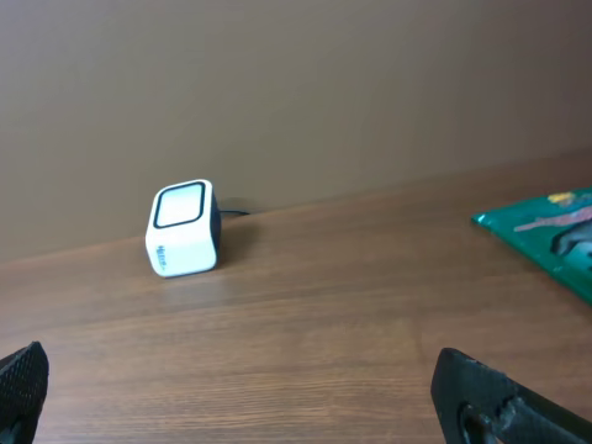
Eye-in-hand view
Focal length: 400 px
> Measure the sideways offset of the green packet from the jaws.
Right 316 millimeters.
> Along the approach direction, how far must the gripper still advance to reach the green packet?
Around 274 millimeters.
